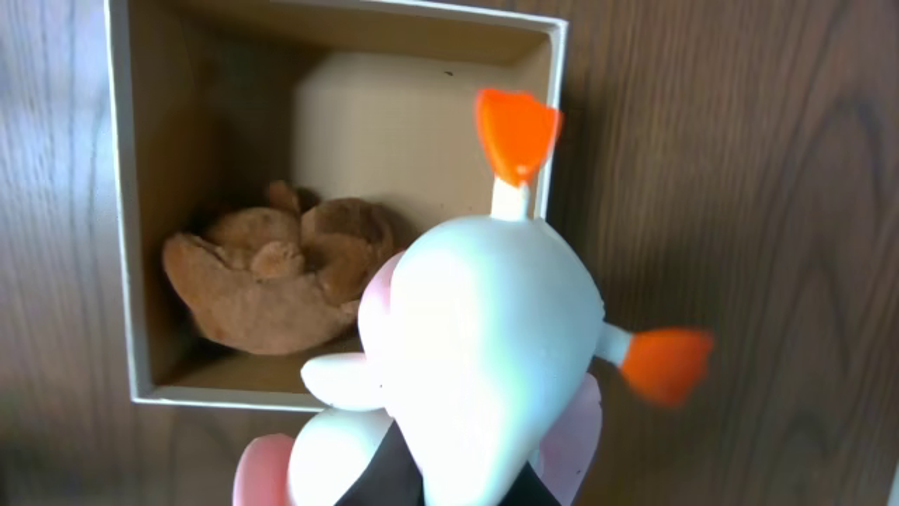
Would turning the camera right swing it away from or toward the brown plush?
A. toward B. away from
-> B
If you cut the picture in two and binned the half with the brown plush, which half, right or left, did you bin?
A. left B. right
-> A
